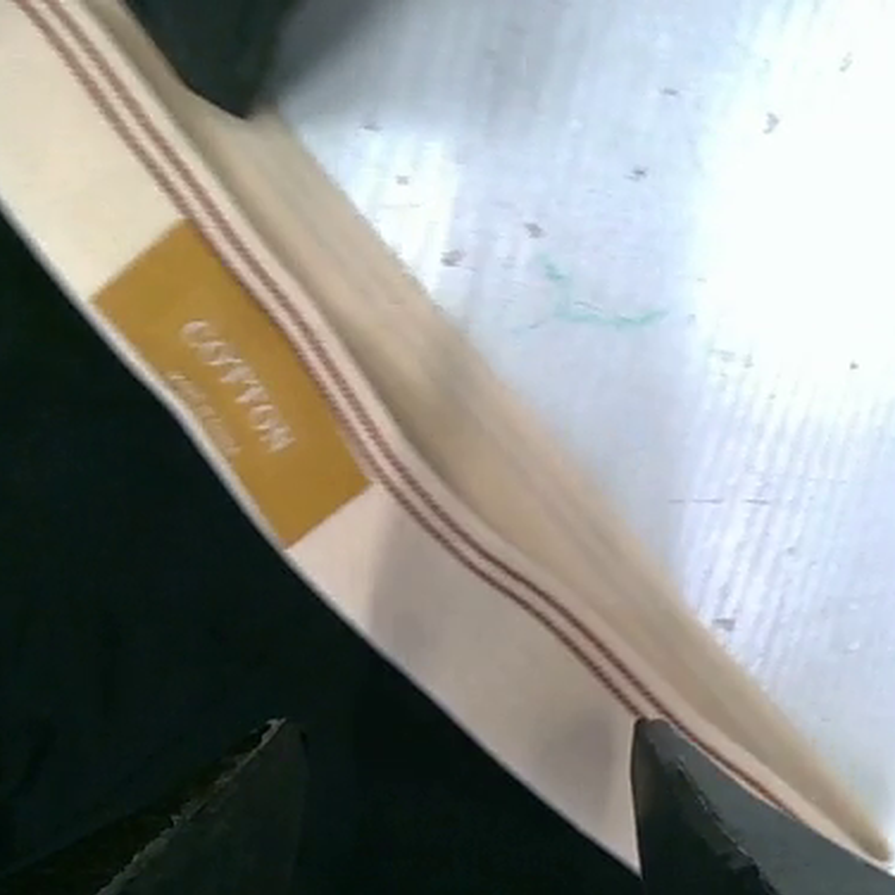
sideways move needed to align with the black cloth at [17, 612] (centimetres)?
=> Around 9.1 cm left.
How far does the TCP still need to travel forward to reach the level of the ochre label at [217, 351] (centimetres)?
=> Looks like 5.6 cm.
Relative to where the hand is now, is the ochre label at [217, 351] left or right?
=> Left, I think.
How far to go forward till I'm level with the black cloth at [17, 612] (centimetres)?
=> 3.6 cm more.
